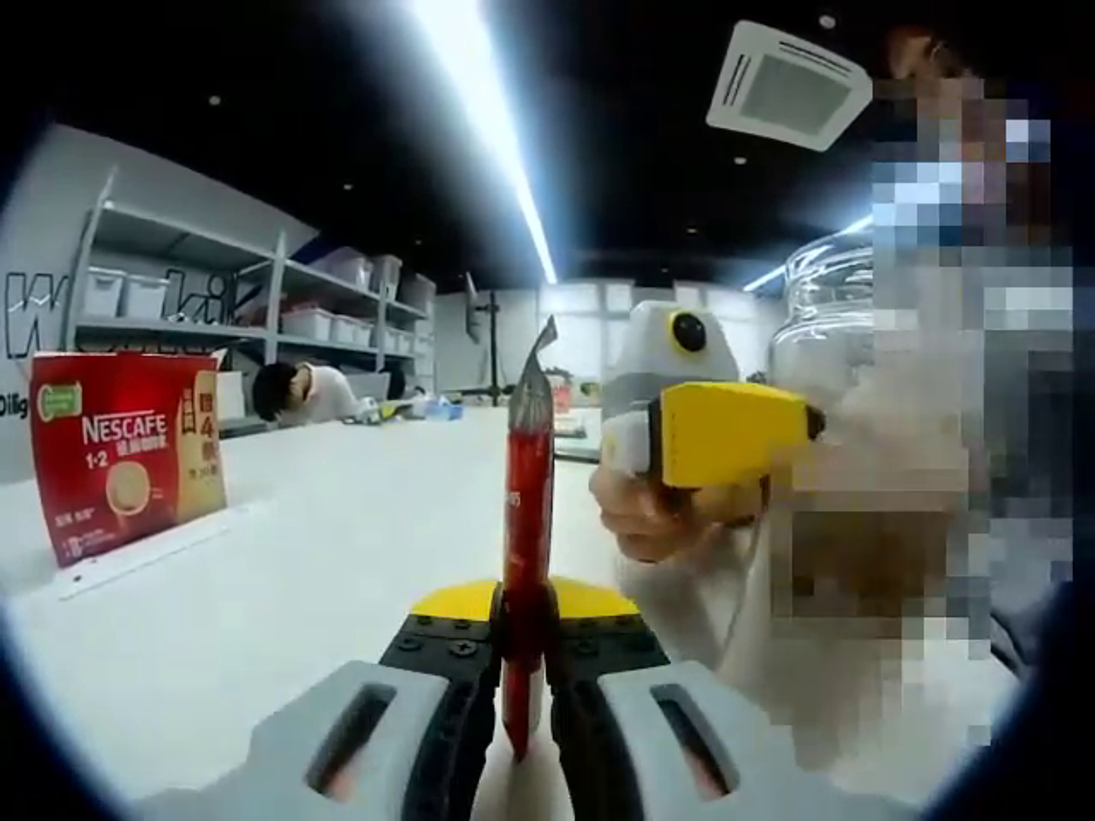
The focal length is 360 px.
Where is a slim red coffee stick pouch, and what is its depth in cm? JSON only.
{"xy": [531, 462], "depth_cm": 8.9}
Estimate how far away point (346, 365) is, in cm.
330.6
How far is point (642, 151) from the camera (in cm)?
209.5
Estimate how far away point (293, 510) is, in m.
0.309
